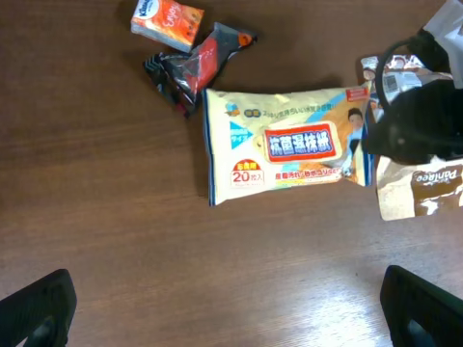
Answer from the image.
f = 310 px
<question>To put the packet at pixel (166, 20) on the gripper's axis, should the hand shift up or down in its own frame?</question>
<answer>up</answer>
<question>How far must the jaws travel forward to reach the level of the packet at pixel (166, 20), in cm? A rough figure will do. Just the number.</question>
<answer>33</answer>
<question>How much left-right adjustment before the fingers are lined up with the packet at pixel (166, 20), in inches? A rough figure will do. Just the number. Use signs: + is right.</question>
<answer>-3</answer>
